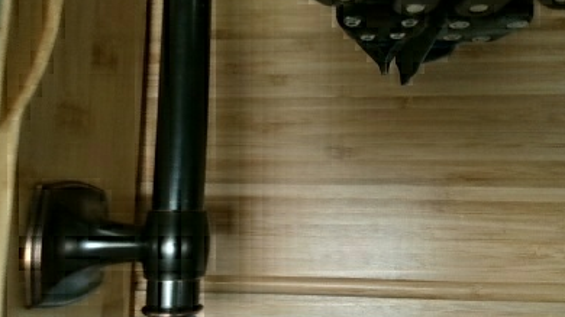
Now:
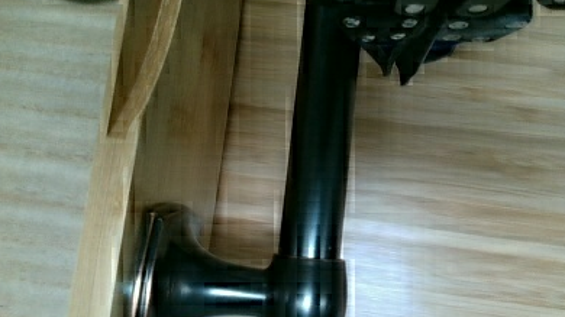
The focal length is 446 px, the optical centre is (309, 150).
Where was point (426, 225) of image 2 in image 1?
hidden
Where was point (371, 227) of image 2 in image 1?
hidden
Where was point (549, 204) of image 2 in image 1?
[296, 151]
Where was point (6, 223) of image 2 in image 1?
out of view
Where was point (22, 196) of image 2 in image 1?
out of view
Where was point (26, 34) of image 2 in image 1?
out of view
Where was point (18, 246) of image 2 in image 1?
out of view
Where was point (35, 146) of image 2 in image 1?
out of view
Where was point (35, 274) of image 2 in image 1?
out of view
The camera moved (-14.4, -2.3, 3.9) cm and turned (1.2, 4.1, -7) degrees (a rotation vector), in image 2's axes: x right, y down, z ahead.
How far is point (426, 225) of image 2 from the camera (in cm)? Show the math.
Match in image 1: hidden, so can't triangulate
Estimated depth ≈ 21.9 cm
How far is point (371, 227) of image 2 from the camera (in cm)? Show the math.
Match in image 1: hidden, so can't triangulate
Estimated depth ≈ 21.9 cm
